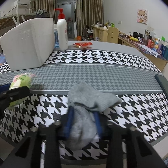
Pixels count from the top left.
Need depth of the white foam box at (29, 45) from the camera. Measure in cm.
16.4 centimeters.
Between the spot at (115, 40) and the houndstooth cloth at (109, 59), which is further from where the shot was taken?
The spot at (115, 40).
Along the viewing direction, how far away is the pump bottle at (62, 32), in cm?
25.6 centimeters.
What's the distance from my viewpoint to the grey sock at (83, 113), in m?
0.108 meters.
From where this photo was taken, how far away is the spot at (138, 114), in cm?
11.7 centimeters.
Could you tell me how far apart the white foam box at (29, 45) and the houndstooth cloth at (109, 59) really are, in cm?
26.2 centimeters.
